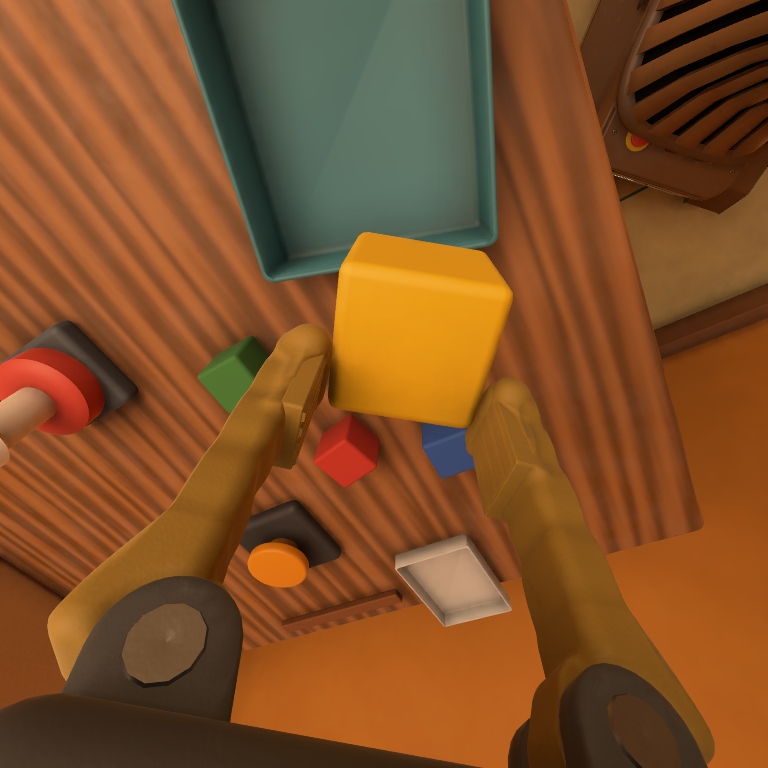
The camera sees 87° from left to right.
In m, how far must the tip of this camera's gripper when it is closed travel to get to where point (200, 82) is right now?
0.25

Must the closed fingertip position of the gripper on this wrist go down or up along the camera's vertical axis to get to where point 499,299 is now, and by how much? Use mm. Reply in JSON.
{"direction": "up", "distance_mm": 26}

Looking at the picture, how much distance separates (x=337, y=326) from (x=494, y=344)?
4.7 centimetres

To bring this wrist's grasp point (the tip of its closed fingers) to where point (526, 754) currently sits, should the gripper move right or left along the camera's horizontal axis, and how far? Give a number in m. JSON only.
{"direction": "right", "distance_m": 0.016}

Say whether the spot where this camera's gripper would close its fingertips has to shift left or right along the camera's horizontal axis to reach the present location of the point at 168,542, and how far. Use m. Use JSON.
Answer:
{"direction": "left", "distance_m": 0.040}

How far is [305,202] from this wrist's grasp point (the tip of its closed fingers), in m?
0.26

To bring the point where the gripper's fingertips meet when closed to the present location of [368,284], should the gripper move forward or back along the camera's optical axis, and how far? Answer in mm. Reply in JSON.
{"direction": "back", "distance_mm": 25}

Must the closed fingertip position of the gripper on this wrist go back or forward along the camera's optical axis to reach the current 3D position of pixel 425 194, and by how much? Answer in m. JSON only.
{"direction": "forward", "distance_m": 0.191}

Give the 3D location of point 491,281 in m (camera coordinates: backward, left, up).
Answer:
(-0.113, -0.030, 0.029)

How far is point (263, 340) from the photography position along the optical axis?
0.41m

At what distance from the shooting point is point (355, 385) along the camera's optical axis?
127 mm

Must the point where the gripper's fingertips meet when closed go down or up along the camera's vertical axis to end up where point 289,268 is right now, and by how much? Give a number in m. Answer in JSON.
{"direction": "up", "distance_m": 0.098}

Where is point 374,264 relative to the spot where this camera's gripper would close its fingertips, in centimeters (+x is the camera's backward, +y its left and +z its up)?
(2.5, 0.9, 3.5)

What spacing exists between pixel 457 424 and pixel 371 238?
0.230ft

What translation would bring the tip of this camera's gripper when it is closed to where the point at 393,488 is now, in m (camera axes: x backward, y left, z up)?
(-0.368, -0.005, -0.129)

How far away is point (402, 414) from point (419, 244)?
6.1 centimetres

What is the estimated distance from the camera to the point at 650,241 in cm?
103.4

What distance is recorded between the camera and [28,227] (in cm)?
36.3

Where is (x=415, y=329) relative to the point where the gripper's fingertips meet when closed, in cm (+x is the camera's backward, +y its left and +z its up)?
(1.9, -0.3, 1.8)

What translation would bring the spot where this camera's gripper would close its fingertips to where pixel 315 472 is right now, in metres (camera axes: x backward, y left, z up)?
(-0.362, 0.091, -0.107)
